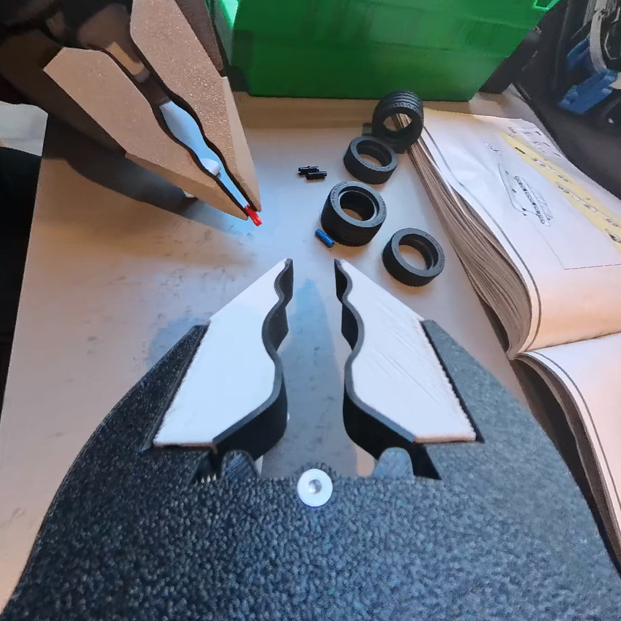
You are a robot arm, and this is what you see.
sensor-to-spot at (x=120, y=295) distance:
16.7 centimetres
farther item, the spot at (x=118, y=109) vs the spot at (x=71, y=282):
the spot at (x=71, y=282)
relative depth the spot at (x=524, y=162) wrt the spot at (x=162, y=442):
20.7 centimetres
depth of the spot at (x=359, y=354):
8.5 centimetres
depth at the spot at (x=86, y=367):
15.0 centimetres
distance from the spot at (x=359, y=354) to the spot at (x=162, y=442):
5.1 centimetres
